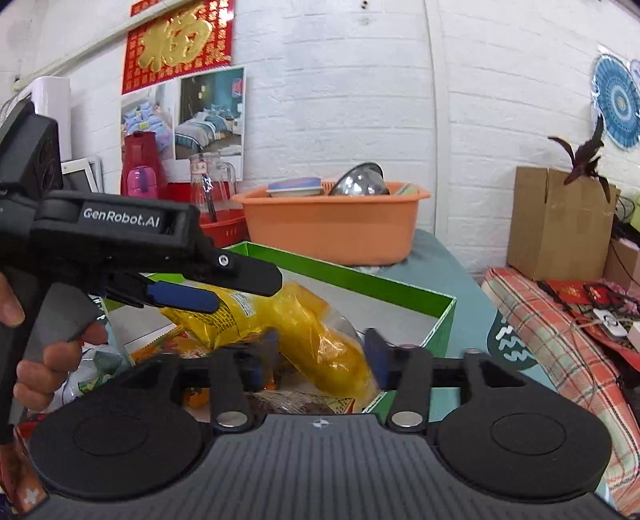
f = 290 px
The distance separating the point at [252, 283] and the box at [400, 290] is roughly 15cm.
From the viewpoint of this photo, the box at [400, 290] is 26cm away.
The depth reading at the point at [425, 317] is 24cm.
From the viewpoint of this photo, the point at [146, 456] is 4cm away.
